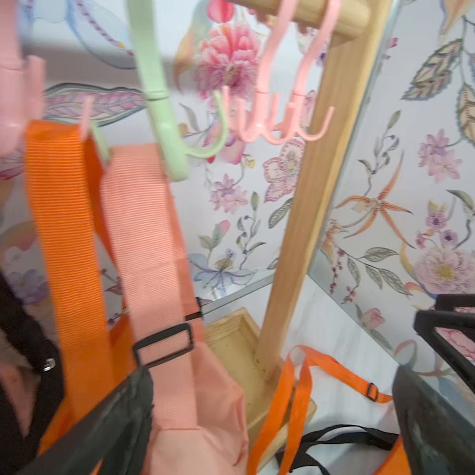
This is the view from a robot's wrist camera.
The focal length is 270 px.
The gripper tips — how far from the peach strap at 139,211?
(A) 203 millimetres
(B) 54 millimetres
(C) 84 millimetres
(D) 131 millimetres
D
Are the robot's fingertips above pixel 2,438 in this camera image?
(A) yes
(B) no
A
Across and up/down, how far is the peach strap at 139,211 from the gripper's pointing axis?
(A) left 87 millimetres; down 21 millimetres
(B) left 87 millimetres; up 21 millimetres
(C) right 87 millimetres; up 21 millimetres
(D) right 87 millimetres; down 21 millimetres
B
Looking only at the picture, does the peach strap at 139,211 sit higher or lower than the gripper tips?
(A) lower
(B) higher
B
